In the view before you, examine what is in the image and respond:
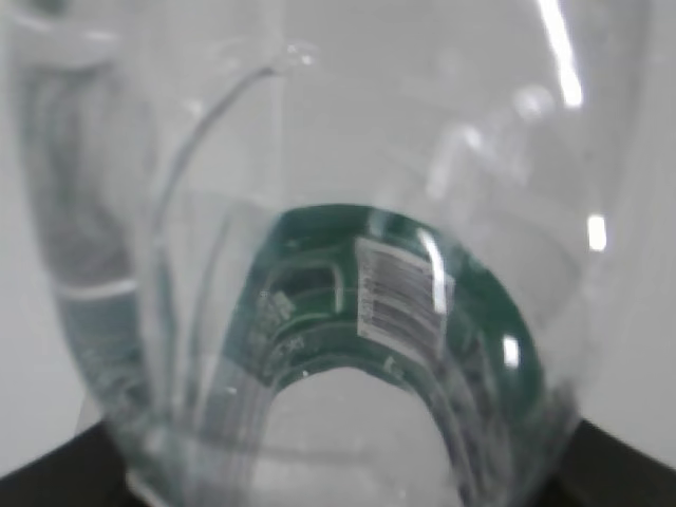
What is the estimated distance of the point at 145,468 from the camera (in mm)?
70

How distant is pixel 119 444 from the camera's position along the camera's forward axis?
7.5cm

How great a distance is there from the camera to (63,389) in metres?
0.386

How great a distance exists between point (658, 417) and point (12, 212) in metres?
0.370

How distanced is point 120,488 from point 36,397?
350mm

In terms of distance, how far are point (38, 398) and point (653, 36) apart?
461mm

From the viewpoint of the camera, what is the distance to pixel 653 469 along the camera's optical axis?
6.4 centimetres

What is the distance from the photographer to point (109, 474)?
0.065 meters

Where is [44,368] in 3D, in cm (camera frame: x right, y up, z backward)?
(-20.4, -9.2, -36.1)

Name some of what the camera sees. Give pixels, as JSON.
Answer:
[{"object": "green label", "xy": [390, 285]}]

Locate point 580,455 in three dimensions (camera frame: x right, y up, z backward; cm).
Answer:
(3.1, -2.9, -6.8)

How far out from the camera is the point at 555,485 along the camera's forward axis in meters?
0.061

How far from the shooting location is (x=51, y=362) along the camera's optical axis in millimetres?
368

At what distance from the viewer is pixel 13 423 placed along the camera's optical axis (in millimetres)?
327
